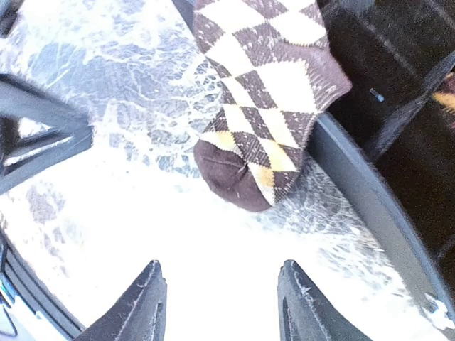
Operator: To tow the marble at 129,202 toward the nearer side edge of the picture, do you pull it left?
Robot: yes
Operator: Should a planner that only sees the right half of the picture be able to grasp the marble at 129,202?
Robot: no
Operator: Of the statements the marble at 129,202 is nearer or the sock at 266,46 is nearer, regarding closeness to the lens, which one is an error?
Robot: the marble is nearer
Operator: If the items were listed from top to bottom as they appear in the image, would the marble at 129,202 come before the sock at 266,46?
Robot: no
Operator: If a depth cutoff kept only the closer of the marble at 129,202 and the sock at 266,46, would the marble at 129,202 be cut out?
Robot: yes
